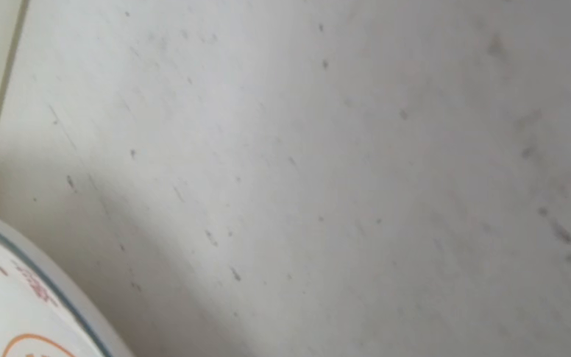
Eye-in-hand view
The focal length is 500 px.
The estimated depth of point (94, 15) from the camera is 9.5 cm.
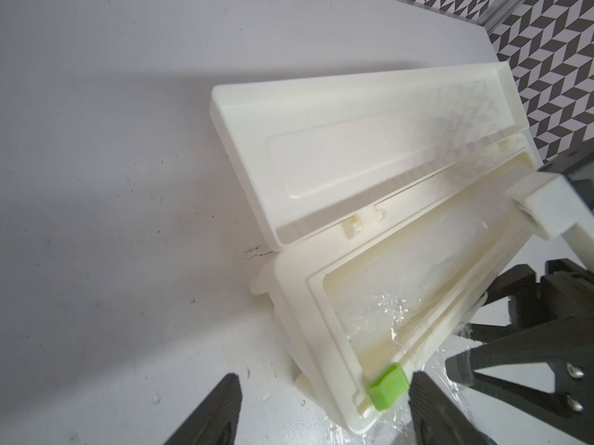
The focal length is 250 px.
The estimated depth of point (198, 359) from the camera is 16.8 cm.
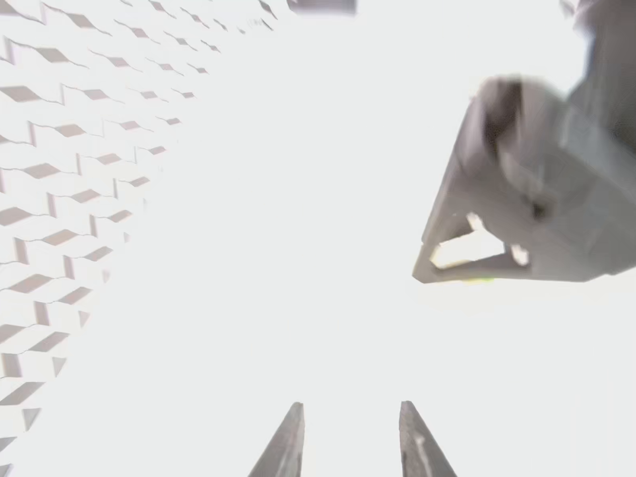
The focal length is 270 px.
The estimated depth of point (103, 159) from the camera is 36.7 cm.
